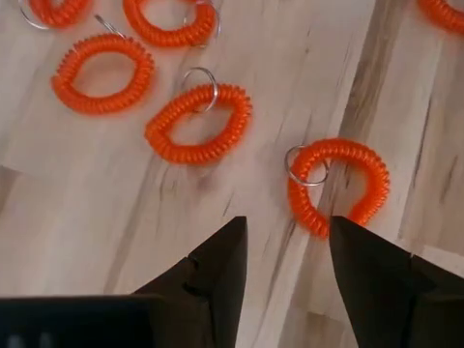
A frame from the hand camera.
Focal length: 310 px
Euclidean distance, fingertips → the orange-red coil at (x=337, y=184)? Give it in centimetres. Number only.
6.9

